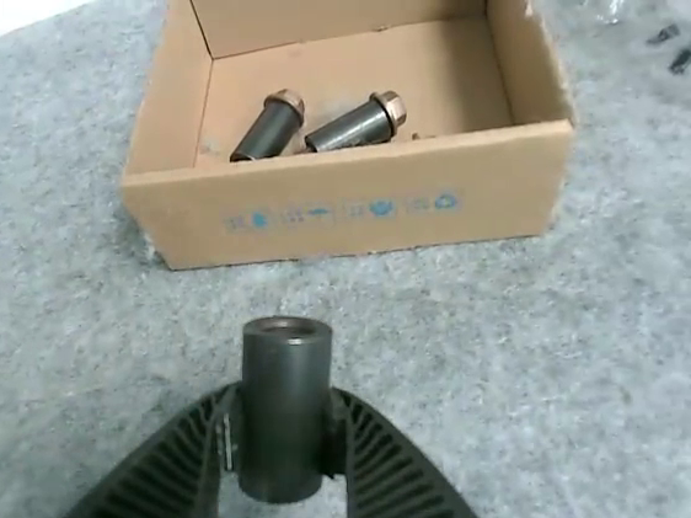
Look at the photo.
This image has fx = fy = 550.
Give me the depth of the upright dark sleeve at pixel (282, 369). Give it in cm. 10.8
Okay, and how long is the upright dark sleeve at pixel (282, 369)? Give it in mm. 37
